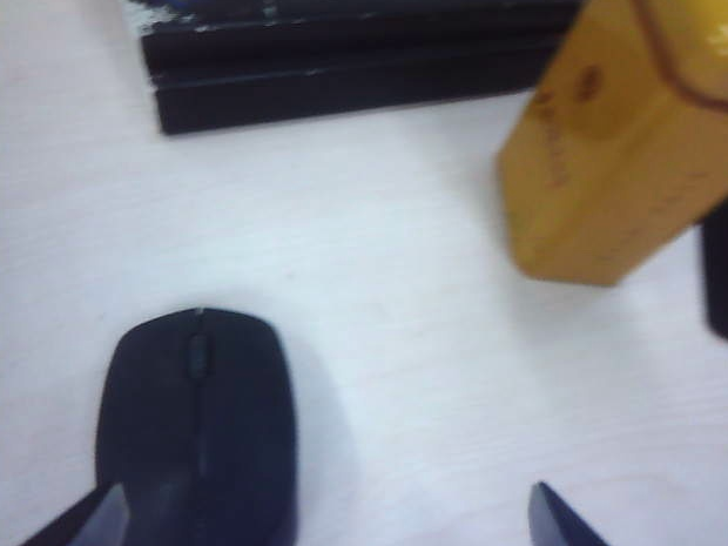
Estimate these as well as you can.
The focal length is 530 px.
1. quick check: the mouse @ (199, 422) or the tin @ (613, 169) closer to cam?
The mouse sits closer.
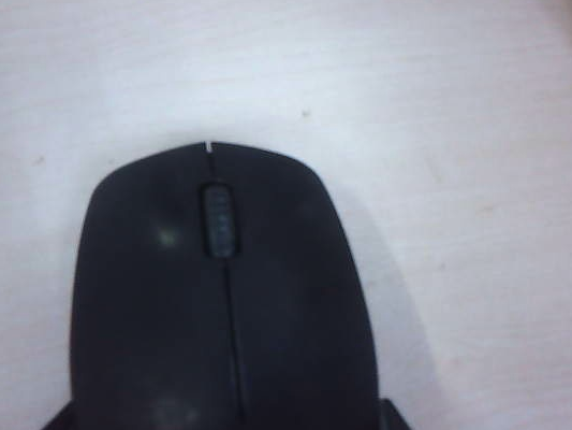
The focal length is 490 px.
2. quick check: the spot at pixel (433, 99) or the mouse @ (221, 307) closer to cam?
The mouse @ (221, 307) sits closer.
